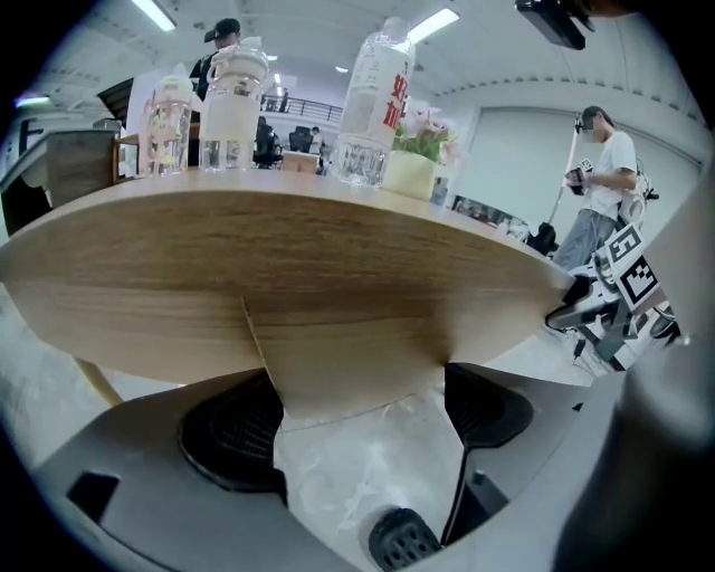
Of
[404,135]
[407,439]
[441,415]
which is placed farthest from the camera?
[441,415]

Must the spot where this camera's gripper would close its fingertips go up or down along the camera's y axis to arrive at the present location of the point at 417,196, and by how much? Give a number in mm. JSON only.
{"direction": "up", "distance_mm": 214}

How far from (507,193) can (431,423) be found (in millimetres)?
3101

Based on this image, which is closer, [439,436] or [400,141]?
[400,141]

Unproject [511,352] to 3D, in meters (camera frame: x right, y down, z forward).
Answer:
(0.726, 0.327, 0.638)

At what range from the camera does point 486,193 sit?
2211mm

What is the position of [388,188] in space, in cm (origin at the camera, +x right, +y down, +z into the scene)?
(4.7, -17.5, 27.8)

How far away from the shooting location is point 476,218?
246.5cm

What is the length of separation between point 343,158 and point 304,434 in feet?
1.626

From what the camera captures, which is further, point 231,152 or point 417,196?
point 417,196

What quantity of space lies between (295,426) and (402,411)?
0.269 m

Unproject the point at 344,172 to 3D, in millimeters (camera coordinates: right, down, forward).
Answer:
(-18, -117, 155)

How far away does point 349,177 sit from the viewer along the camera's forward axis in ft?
0.512

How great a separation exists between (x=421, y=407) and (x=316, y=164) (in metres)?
3.256

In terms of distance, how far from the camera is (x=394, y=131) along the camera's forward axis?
0.461ft

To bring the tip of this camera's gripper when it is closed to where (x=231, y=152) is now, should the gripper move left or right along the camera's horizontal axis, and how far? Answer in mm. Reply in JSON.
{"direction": "left", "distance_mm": 176}

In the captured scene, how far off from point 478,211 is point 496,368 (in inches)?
111.04

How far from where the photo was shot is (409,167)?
25.0cm

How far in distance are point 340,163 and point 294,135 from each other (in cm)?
403.4

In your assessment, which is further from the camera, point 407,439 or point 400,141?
point 407,439

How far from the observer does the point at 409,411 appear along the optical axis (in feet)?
1.255

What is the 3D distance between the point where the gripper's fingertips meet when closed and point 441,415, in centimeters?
46.3

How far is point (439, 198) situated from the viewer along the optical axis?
8.898 feet

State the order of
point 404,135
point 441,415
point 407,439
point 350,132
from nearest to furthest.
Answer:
point 350,132 < point 404,135 < point 407,439 < point 441,415

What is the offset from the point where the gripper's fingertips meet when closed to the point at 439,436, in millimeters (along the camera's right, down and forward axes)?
(192, 337, 219)

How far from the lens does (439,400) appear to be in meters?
0.418

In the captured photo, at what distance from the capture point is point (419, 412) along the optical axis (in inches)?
15.04
